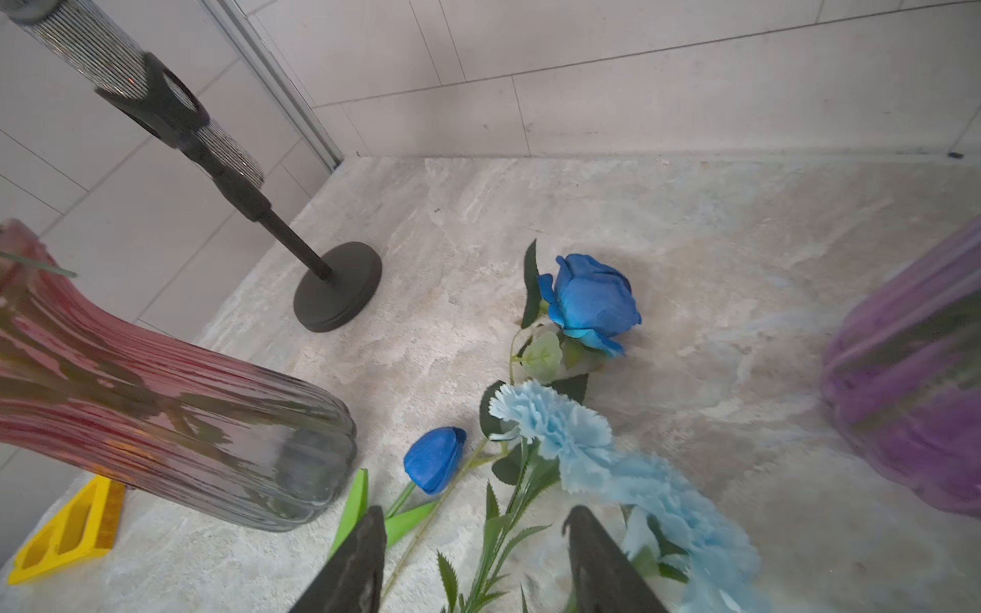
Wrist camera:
Question: to reach the vase near (209, 430) do the jaws go right? Return a boolean.
Answer: false

Question: Along the viewing direction, how far away is the vase near (209, 430) (m)? Roughly is fine.
Answer: 0.21

Question: Compute the lateral displacement of the frilly light blue carnation near (635, 479) from the center of the fingertips. Measure in m. Roughly is fine. Positive means right.
Answer: 0.07

